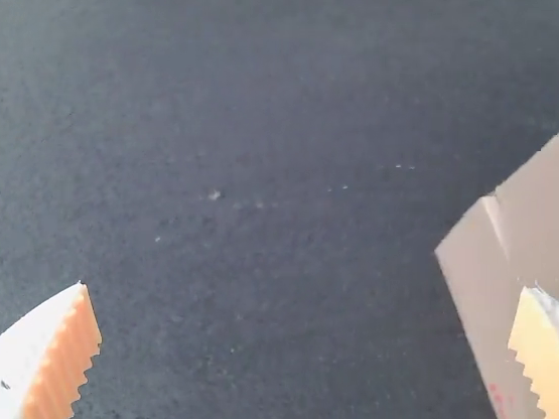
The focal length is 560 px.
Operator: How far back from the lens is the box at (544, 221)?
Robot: 16 cm
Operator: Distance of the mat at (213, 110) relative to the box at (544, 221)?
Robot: 19 cm
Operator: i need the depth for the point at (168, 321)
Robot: 26 cm
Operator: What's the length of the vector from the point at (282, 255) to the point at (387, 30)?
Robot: 15 cm
